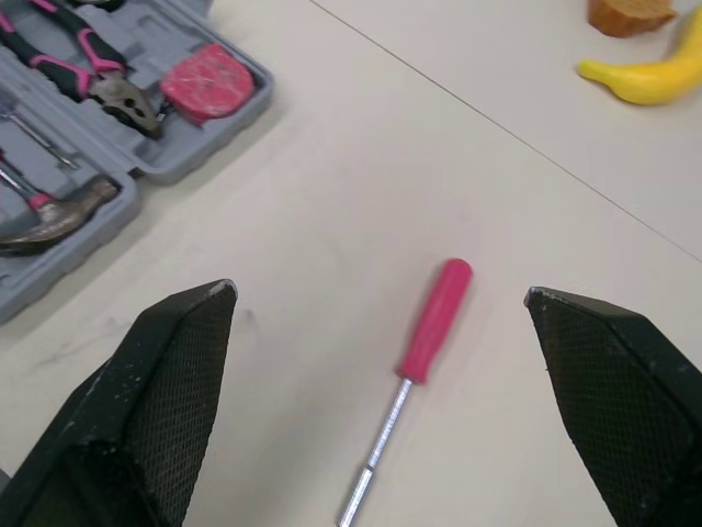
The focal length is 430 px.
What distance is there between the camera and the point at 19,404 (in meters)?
0.225

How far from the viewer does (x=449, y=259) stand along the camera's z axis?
29.4 centimetres

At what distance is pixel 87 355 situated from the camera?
23.8 cm

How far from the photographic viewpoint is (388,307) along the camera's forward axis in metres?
0.275

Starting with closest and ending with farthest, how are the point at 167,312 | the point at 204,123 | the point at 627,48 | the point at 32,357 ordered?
the point at 167,312 → the point at 32,357 → the point at 204,123 → the point at 627,48

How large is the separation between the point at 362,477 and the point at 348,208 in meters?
0.168

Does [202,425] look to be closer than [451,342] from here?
Yes

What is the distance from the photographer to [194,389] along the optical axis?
75mm

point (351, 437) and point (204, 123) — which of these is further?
point (204, 123)

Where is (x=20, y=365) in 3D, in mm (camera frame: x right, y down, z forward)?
(-180, 52, 231)

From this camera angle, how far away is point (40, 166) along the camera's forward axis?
0.857 ft

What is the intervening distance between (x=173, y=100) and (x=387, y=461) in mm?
269

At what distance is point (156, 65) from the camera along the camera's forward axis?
30.2 cm

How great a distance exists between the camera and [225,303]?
0.311 ft

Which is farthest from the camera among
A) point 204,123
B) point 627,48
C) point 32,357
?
point 627,48

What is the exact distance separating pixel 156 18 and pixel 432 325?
305 mm

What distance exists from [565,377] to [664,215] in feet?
1.096

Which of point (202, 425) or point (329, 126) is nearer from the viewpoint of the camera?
point (202, 425)

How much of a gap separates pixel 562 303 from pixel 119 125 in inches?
11.48

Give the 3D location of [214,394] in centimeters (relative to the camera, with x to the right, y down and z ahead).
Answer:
(-2.8, 2.6, 8.8)

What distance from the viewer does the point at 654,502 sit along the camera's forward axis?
0.063 metres

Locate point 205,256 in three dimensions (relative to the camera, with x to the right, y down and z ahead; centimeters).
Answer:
(-9.1, -0.7, 26.9)
